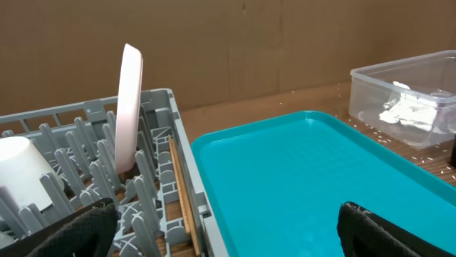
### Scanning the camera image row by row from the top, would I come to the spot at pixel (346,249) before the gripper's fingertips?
no

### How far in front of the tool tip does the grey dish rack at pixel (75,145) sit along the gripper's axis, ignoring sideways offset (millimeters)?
237

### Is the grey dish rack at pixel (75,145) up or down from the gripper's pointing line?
down

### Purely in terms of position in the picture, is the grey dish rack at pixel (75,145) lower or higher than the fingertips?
higher

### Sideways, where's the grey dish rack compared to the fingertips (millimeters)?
238 left

